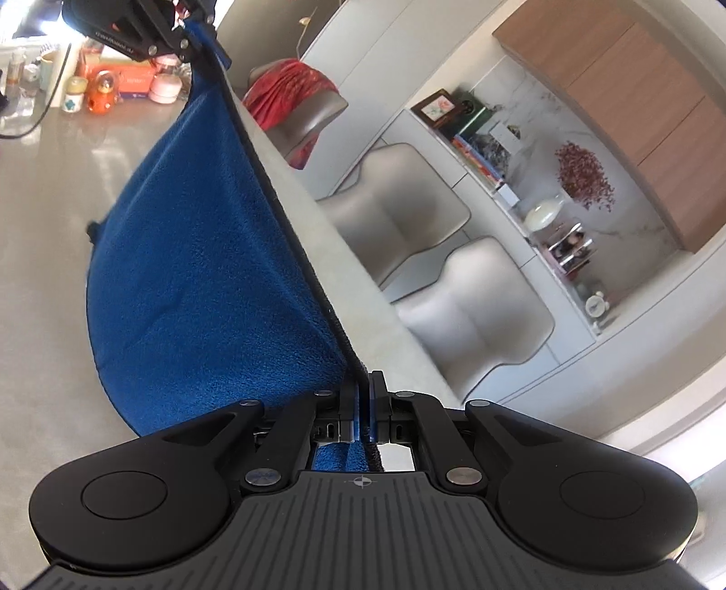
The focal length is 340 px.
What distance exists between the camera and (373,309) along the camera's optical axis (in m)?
0.663

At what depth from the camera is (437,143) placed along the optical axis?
4.146 ft

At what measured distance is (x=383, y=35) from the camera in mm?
1252

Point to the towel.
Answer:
(204, 272)

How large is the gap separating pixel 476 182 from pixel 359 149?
23.11 inches

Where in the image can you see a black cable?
(51, 101)

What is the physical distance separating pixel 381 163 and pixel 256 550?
128.4 centimetres

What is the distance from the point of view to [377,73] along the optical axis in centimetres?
133.8

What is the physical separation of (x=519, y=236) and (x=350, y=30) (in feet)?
4.361

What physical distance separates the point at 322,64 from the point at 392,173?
35.66 inches

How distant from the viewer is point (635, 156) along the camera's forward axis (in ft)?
2.851

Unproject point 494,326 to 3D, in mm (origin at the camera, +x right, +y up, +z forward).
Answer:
(437, -84, 1090)

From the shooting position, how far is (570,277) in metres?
1.243

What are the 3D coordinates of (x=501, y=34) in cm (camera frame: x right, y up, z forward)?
(57.9, 113.0, 102.7)

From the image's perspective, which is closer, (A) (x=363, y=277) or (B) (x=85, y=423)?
(B) (x=85, y=423)

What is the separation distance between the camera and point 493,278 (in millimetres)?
1087

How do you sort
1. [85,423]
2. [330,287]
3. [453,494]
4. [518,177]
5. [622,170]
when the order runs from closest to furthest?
[453,494], [85,423], [330,287], [622,170], [518,177]

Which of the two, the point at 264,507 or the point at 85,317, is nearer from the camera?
the point at 264,507

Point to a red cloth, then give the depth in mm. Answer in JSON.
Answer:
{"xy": [290, 90], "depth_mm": 1106}

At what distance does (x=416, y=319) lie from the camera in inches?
47.65
